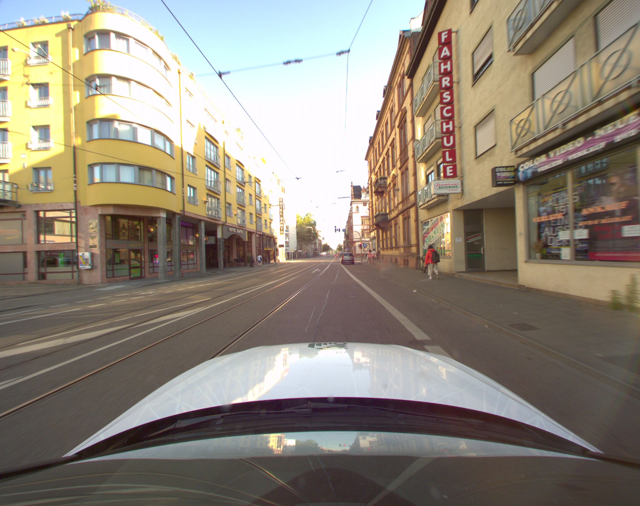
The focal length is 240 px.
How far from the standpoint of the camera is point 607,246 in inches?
213

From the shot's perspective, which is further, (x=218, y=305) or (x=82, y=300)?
(x=82, y=300)

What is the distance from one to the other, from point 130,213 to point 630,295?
22.2m

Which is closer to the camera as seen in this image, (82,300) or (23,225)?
(82,300)

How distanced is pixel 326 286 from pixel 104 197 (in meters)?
15.0

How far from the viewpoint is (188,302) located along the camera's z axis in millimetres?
9902

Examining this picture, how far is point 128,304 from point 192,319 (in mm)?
5799

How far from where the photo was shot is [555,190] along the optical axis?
6615mm

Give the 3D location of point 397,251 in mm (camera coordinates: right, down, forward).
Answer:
(6958, 12, 22821)

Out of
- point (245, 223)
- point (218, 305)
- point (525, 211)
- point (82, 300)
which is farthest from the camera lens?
point (245, 223)

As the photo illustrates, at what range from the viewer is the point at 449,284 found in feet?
31.0

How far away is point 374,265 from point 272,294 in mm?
15054

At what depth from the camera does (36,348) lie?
5.32 m

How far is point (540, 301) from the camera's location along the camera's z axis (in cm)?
591

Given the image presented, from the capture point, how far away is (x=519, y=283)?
7463mm

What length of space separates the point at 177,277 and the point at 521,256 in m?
20.9

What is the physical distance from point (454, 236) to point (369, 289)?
521 centimetres

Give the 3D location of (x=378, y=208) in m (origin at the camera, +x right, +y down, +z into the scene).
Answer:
(7.22, -5.66, 32.27)

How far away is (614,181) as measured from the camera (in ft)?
17.1

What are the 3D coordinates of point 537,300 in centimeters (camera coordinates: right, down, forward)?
(536, 121, 603)

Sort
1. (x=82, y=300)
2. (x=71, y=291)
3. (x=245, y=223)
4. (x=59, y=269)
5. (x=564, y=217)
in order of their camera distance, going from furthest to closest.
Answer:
1. (x=245, y=223)
2. (x=59, y=269)
3. (x=71, y=291)
4. (x=82, y=300)
5. (x=564, y=217)

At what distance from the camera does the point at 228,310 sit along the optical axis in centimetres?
779

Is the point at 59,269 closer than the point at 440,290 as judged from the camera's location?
No
